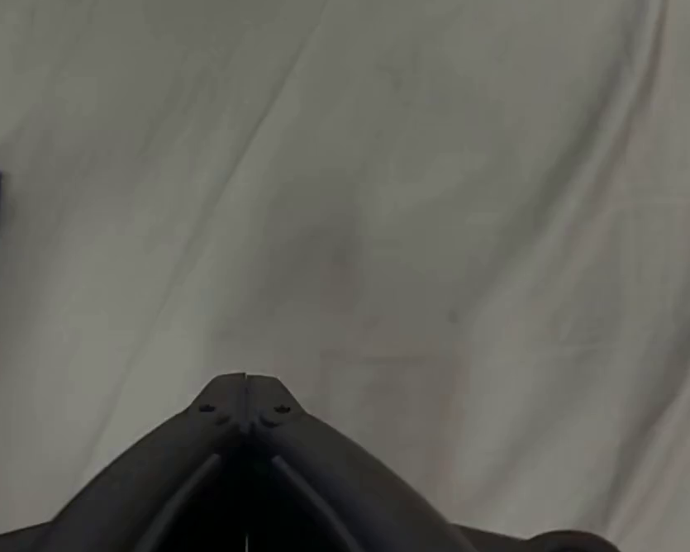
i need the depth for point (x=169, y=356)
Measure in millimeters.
Approximately 219 mm
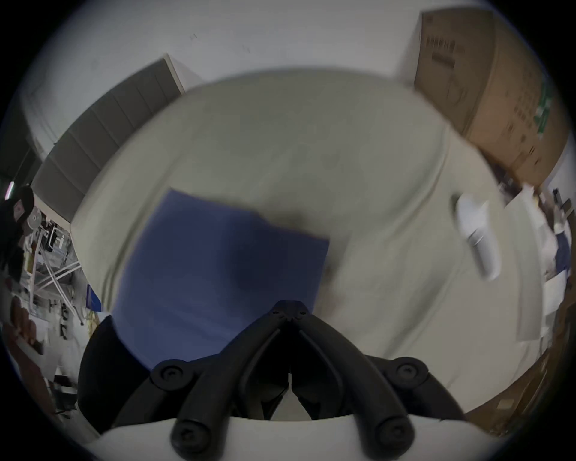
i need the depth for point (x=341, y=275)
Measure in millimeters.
Approximately 150 mm
